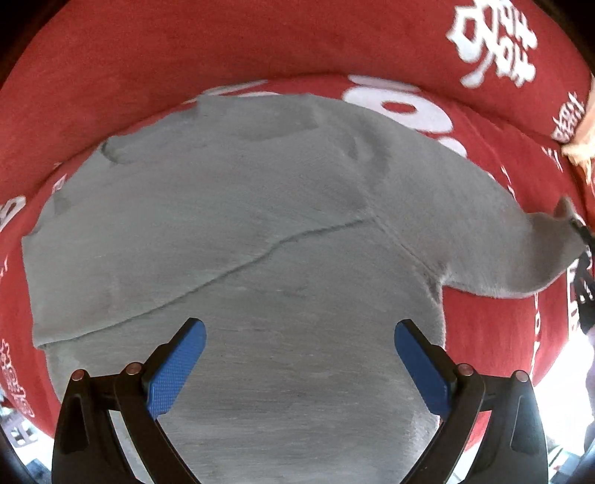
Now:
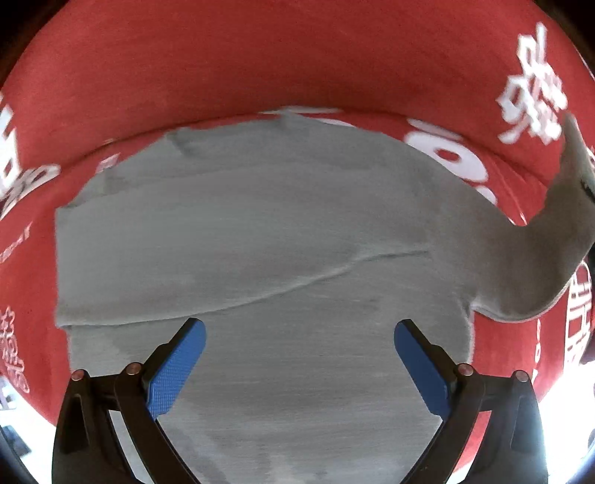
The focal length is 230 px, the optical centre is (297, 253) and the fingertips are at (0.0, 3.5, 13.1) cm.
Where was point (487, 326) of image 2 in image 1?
[466, 305]
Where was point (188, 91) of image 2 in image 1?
[107, 100]
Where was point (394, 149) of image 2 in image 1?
[324, 108]
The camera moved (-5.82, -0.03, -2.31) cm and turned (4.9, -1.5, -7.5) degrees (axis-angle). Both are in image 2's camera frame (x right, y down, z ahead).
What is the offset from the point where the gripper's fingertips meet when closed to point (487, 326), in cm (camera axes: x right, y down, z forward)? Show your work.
Same point in image 1: (466, 305)
Lens distortion: too large to triangulate
Depth ≈ 17.0 cm
Right of the camera ≈ 19.9 cm
Down from the camera ≈ 7.7 cm
From the fingertips = (right, down, depth) - fingertips = (19.9, 7.7, 17.0) - (0.0, 3.5, 13.1) = (19.9, 4.2, 3.9) cm
If I closed now, would that point be between the fingertips? no
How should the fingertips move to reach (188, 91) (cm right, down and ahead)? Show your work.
Same point in image 1: (107, 100)
Lens distortion: too large to triangulate
Depth ≈ 18.2 cm
Right of the camera ≈ -11.9 cm
Down from the camera ≈ -17.6 cm
From the fingertips = (right, down, depth) - fingertips = (-11.9, -17.6, 18.2) - (0.0, 3.5, 13.1) = (-11.9, -21.1, 5.1) cm
If I closed now, would that point be between the fingertips? no
